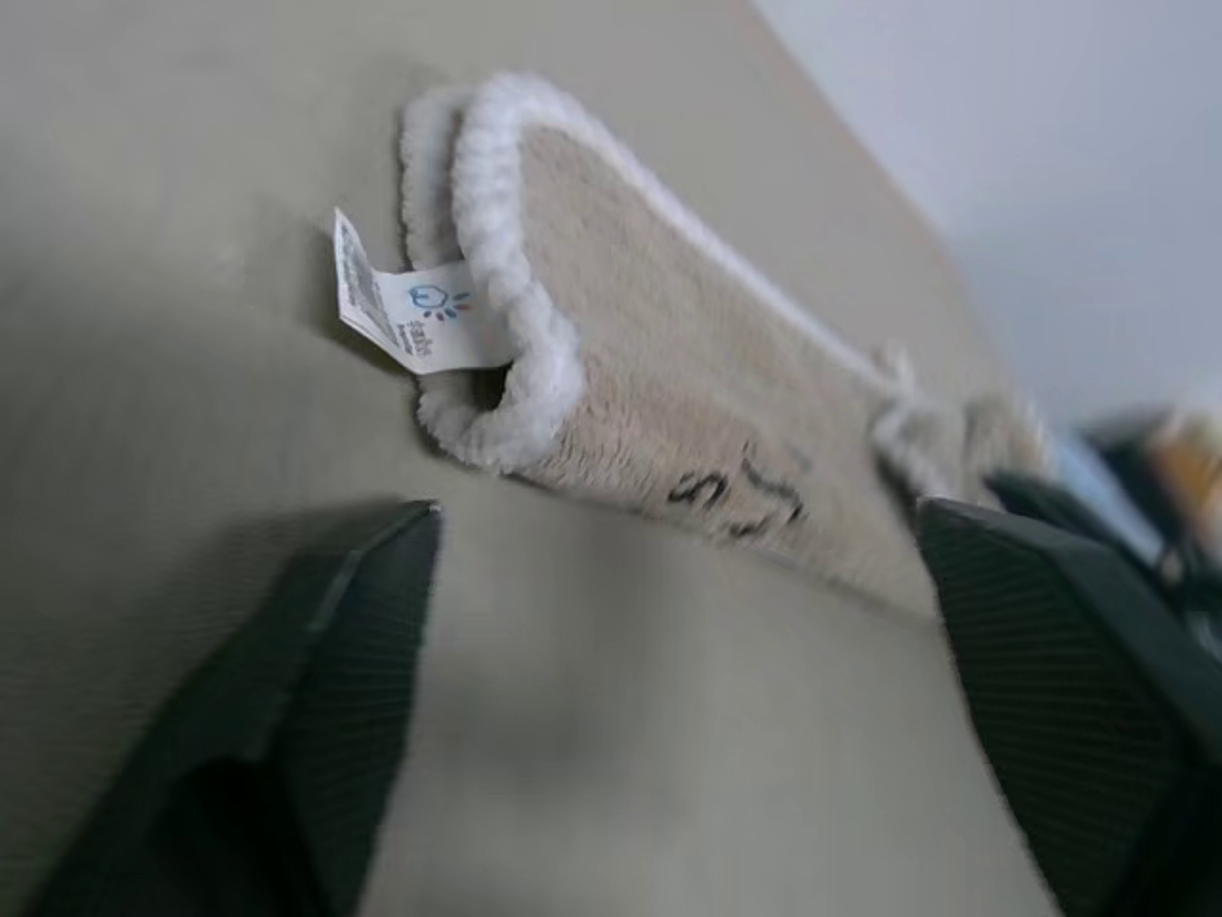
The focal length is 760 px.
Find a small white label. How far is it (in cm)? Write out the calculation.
Location: (426, 316)
Edge pixels: (338, 276), (513, 348)
Size in pixels = √((513 − 338)² + (348 − 276)²) = 189 px
Real size ≈ 2.8 cm
Depth = focal length × real size / size in pixels = 760 × 2.8 / 189 = 11.3 cm
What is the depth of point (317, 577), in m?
0.073
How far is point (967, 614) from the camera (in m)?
0.089
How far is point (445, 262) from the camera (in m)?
0.126
